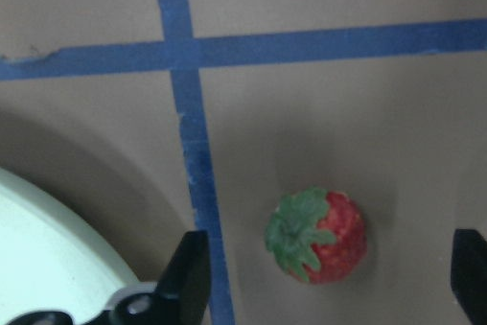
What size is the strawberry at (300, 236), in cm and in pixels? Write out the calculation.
Actual size ~ 3.2 cm
Edge pixels: (266, 240), (364, 229)
Size in pixels = sqrt((364 - 266)**2 + (240 - 229)**2) = 99 px
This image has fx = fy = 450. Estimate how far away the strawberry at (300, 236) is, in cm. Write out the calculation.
Distance = focal length * actual size / size in pixels = 450 * 3.2 / 99 = 14.5 cm
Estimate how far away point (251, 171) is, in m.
0.158
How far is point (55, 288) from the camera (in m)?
0.174
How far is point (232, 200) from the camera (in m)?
0.162
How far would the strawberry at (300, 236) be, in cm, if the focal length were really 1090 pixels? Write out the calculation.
Distance = focal length * actual size / size in pixels = 1090 * 3.2 / 99 = 35.2 cm
